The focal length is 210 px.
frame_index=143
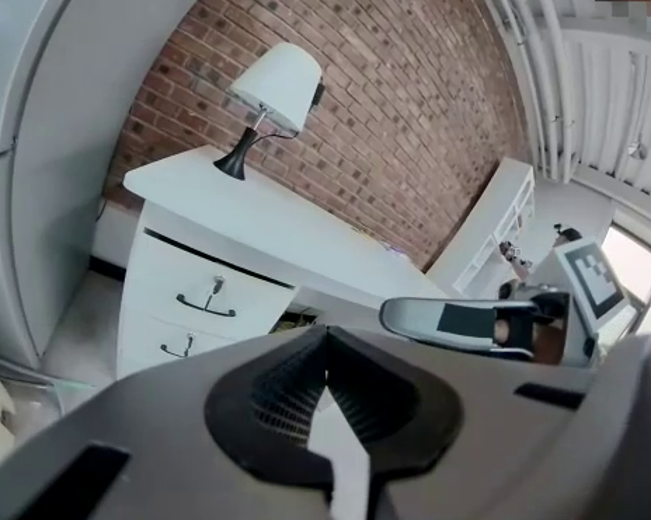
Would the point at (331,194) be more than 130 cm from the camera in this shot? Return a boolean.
false

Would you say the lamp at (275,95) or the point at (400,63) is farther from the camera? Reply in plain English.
Of the lamp at (275,95) and the point at (400,63), the camera is farther from the point at (400,63).

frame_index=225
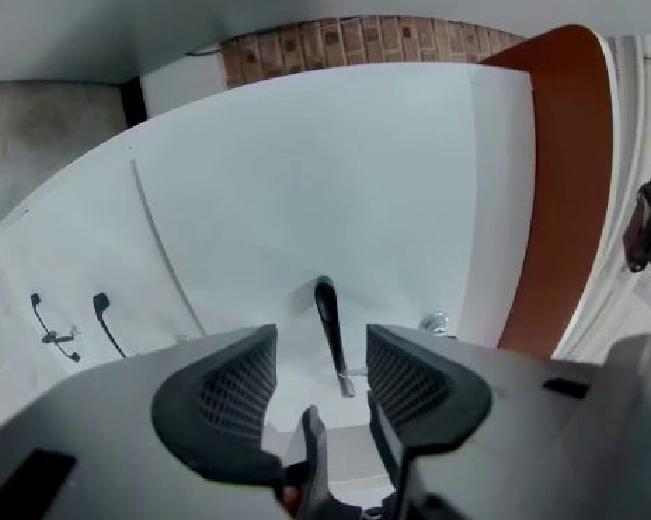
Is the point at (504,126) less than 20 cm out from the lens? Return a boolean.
true

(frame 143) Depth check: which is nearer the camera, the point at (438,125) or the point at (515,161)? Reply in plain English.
In the depth comparison of the point at (438,125) and the point at (515,161), the closer one is the point at (438,125).

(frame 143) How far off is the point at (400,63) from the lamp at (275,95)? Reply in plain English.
The estimated distance from the point at (400,63) to the lamp at (275,95) is 83.7 cm.

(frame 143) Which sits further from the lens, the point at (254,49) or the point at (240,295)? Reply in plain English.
Of the point at (240,295) and the point at (254,49), the more remote from the camera is the point at (254,49).

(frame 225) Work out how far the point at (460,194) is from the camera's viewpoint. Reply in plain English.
Seen from the camera, the point at (460,194) lies at a depth of 10.8 cm.

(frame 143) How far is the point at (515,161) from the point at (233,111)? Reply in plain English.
Going straight from the point at (515,161) to the point at (233,111) covers 210.5 cm.

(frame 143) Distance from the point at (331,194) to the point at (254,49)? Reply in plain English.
The actual distance between the point at (254,49) and the point at (331,194) is close to 72.5 cm.

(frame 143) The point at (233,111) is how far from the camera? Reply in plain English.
The camera is separated from the point at (233,111) by 63.7 cm.

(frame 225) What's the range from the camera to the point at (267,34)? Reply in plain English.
The point at (267,34) is at a depth of 38.1 cm.

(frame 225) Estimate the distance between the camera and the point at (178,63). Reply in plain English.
The point at (178,63) sits 36.9 cm from the camera.

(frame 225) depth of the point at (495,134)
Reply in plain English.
Relative to the camera, the point at (495,134) sits at a depth of 9.5 cm.

